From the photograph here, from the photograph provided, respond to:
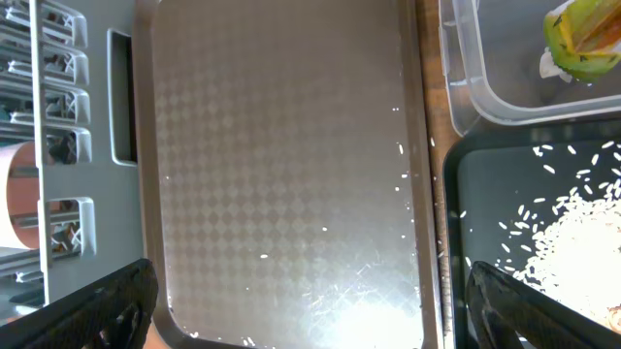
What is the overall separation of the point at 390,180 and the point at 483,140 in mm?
72

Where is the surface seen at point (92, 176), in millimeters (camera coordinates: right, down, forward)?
(-219, 4, 319)

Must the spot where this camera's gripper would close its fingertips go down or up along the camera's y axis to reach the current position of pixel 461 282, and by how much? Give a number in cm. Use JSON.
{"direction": "down", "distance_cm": 4.6}

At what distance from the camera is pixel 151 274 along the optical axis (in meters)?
0.10

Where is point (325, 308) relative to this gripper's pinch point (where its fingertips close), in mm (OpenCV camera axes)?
(16, 84, 181)

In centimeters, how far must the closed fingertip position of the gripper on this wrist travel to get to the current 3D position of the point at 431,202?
17.3

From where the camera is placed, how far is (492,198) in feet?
0.73

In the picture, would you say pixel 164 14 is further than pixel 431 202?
Yes

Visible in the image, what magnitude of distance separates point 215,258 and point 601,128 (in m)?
0.33

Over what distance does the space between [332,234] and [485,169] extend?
129 millimetres

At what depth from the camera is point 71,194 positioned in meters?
0.30

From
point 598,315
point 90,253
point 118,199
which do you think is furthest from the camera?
point 118,199

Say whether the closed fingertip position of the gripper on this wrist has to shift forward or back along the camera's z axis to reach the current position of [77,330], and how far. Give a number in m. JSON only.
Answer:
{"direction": "back", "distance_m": 0.030}

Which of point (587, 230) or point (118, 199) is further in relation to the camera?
point (118, 199)

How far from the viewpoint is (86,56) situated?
1.054ft

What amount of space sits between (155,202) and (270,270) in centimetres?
15.9

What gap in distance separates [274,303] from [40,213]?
0.744 ft

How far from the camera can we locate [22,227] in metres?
0.30

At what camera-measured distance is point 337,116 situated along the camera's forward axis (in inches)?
10.61

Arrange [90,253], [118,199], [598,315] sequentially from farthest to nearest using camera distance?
[118,199] → [90,253] → [598,315]

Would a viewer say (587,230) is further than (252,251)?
No

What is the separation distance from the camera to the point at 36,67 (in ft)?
0.92

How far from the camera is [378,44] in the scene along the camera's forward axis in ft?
0.83

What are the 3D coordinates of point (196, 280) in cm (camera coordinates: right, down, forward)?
(-11.9, 11.5, 33.5)

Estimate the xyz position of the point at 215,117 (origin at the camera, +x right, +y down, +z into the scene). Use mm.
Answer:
(-94, -57, 322)

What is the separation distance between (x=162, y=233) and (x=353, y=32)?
289 millimetres

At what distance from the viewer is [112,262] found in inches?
12.96
